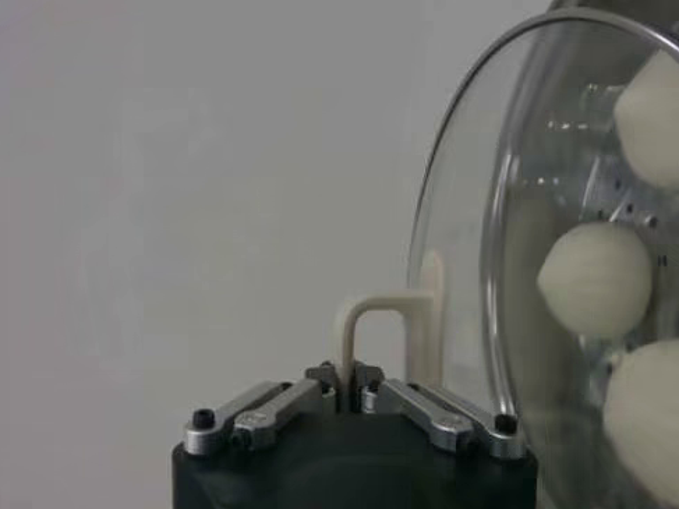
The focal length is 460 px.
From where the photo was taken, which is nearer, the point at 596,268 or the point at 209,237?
the point at 596,268

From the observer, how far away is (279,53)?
1.786 feet

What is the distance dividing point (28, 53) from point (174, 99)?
17.9 cm

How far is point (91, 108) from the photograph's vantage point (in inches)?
20.89

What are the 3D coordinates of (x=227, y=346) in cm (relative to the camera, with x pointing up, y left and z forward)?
(-11.0, 13.3, 54.2)

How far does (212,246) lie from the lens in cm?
54.8

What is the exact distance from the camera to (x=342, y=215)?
1.813ft

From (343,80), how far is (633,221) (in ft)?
1.180

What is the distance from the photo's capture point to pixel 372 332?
54.5cm

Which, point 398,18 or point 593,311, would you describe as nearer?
point 593,311

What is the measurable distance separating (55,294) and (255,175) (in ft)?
0.915

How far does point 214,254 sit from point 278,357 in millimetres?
145

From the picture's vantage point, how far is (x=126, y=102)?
0.534 meters

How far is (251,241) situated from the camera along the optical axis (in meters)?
0.550

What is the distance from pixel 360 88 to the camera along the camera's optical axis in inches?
21.48

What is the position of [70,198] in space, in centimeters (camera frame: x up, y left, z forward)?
(6.6, 32.0, 53.2)
